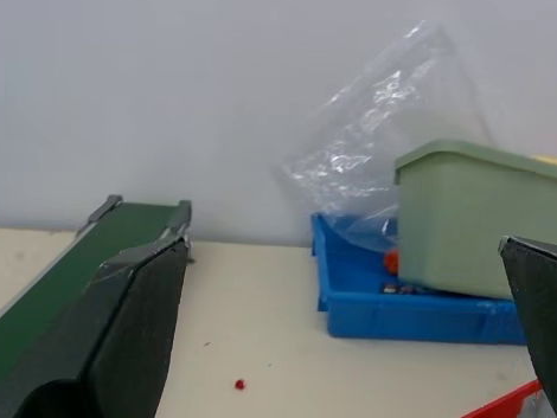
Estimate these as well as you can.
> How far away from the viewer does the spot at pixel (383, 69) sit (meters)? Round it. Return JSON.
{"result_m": 0.63}
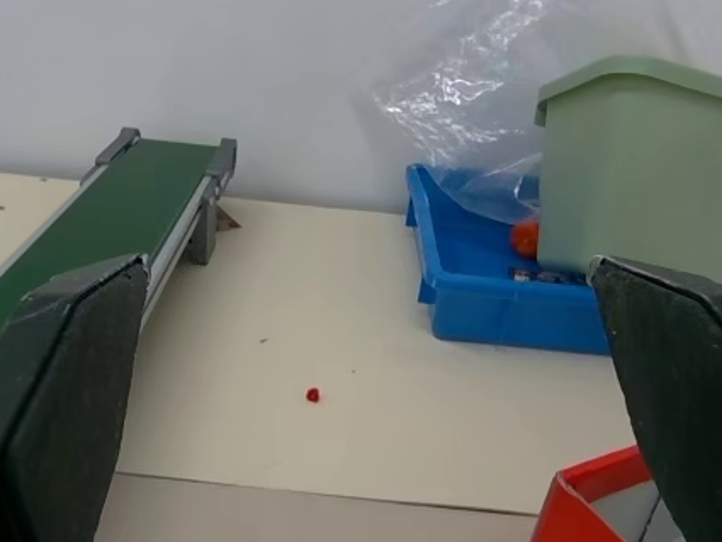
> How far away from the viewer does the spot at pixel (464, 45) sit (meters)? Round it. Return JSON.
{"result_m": 0.62}
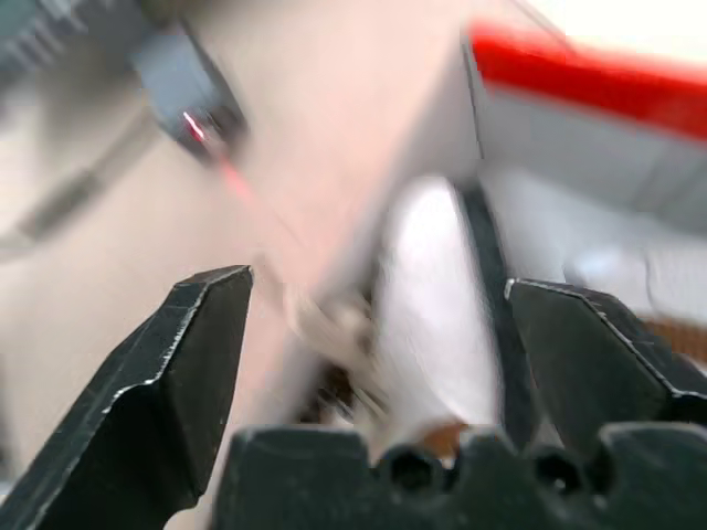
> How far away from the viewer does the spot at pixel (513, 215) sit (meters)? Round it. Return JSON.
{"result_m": 0.19}
